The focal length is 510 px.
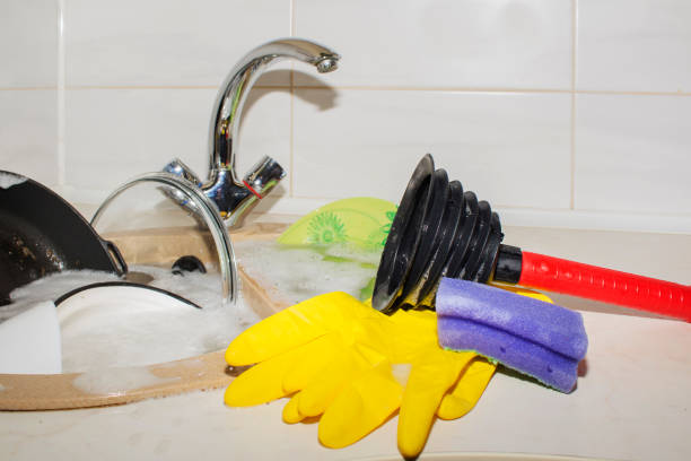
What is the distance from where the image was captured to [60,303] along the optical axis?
18.7 inches

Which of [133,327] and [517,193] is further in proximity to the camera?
[517,193]

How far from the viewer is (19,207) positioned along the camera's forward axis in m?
0.57

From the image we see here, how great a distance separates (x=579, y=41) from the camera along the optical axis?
2.99 ft

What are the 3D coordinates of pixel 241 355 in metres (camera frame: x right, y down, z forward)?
(-0.07, 0.09, 0.36)

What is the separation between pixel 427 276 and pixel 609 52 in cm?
72

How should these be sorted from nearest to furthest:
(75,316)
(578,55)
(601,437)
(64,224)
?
1. (601,437)
2. (75,316)
3. (64,224)
4. (578,55)

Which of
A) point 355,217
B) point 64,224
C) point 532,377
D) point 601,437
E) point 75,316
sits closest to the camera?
point 601,437

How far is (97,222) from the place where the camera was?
2.39 ft

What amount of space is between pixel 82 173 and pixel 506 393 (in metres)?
0.99

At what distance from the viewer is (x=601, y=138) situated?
3.04 ft

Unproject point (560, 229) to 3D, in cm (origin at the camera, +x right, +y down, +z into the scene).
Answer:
(39, 0, 93)

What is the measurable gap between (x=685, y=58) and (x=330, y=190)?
67 cm

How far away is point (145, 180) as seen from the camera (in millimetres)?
595

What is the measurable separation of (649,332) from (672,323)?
0.14ft

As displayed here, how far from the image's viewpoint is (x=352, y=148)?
3.21 feet

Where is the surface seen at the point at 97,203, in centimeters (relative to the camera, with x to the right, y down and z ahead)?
(-50, -5, 104)

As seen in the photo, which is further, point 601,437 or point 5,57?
point 5,57

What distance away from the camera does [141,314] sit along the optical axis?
1.75 feet

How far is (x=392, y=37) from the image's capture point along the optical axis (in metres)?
0.94

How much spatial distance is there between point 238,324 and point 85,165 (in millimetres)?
707

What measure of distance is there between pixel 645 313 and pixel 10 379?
0.57 m

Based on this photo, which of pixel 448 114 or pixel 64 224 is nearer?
pixel 64 224
